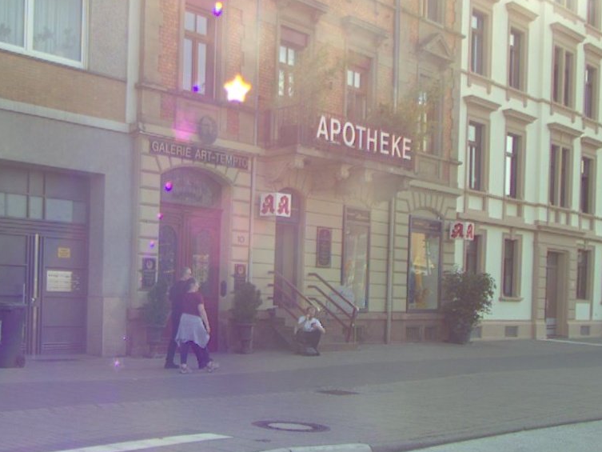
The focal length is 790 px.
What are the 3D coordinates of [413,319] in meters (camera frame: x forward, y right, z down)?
(23.95, 3.13, 2.62)

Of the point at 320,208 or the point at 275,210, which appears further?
the point at 320,208

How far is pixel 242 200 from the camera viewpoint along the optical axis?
18369 mm

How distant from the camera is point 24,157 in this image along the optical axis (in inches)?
557

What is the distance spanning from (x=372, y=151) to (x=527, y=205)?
10651mm

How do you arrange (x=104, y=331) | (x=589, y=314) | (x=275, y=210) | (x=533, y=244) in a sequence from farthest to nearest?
1. (x=589, y=314)
2. (x=533, y=244)
3. (x=275, y=210)
4. (x=104, y=331)

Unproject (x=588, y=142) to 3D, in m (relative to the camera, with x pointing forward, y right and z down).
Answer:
(34.07, 10.70, -2.97)

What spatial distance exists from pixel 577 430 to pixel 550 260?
2233 centimetres

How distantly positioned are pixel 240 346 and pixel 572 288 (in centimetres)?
1810

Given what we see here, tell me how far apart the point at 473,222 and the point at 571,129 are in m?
8.90

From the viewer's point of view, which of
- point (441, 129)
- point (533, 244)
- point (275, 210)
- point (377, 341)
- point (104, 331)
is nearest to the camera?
point (104, 331)

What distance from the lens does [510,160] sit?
3031 cm

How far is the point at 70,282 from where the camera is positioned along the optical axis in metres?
15.5

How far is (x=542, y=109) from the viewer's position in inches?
1215

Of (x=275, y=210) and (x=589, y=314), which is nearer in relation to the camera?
(x=275, y=210)

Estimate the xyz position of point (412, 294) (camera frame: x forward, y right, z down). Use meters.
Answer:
(25.25, 3.26, 2.02)

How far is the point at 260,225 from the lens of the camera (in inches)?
751

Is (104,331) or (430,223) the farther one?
(430,223)

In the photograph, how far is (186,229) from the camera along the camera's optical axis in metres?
17.5

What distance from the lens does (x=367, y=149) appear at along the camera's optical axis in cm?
2081

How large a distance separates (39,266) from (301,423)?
28.3ft

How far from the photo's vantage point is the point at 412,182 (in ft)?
73.7

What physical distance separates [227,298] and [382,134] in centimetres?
599
